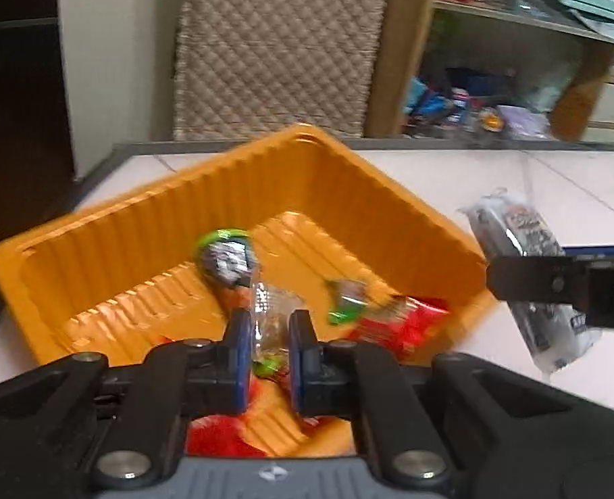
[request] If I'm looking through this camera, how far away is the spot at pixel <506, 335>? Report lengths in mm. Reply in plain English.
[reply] The range from the camera to the spot at pixel <506, 335> is 374 mm.
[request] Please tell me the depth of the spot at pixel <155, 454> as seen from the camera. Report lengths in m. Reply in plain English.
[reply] The z-distance from the camera to the spot at pixel <155, 454> is 0.064 m.
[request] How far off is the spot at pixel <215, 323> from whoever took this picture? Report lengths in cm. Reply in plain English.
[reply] Measured from the camera, the spot at pixel <215, 323> is 33.7 cm away.
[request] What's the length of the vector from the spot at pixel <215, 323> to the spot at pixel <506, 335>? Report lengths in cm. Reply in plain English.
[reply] A string stretched from the spot at pixel <215, 323> to the spot at pixel <506, 335> would measure 22.3 cm.
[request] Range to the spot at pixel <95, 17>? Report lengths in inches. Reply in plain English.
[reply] Measured from the camera, the spot at pixel <95, 17> is 42.8 in away.
